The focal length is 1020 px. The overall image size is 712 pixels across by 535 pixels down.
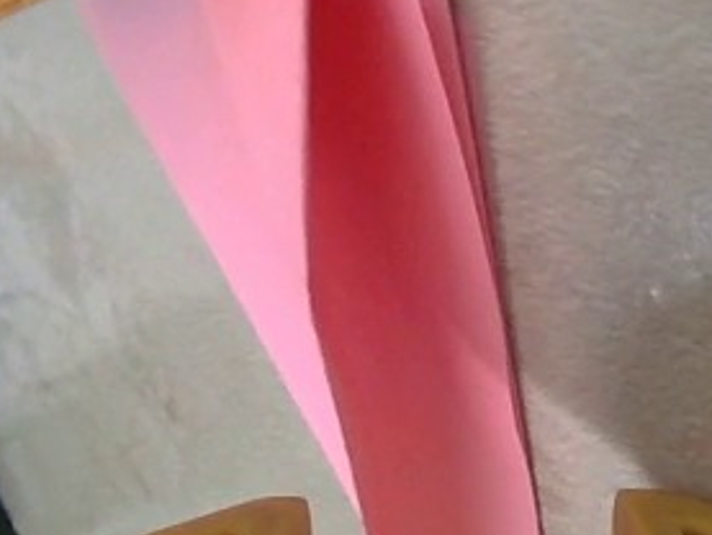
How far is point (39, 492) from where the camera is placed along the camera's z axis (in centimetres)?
36.5

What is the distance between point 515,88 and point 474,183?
1.2 cm

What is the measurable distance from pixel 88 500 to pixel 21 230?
80mm

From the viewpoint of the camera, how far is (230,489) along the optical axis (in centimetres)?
19.5

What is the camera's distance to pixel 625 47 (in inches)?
3.11

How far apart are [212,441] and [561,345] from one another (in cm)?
11.0

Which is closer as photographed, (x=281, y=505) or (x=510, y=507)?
(x=281, y=505)

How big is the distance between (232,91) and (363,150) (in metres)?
0.029

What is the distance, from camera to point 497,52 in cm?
9.2

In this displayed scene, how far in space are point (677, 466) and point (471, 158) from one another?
0.114ft

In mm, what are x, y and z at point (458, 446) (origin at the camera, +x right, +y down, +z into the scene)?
(12, 20, 114)

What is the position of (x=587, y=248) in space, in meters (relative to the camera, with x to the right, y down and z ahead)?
(0.021, -0.002, 0.091)

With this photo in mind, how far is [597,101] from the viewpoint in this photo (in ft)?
0.274

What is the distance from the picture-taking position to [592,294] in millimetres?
92

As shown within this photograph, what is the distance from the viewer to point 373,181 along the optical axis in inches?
4.31

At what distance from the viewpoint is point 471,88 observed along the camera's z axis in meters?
0.097

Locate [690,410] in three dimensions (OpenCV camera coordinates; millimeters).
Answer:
(29, 12, 86)

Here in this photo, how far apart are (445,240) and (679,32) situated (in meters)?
0.038

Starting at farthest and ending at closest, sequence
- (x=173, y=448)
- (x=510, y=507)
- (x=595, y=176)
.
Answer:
(x=173, y=448)
(x=510, y=507)
(x=595, y=176)

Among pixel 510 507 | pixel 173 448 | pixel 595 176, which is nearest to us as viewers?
pixel 595 176

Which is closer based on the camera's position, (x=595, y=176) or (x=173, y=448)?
(x=595, y=176)

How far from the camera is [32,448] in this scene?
0.350 meters
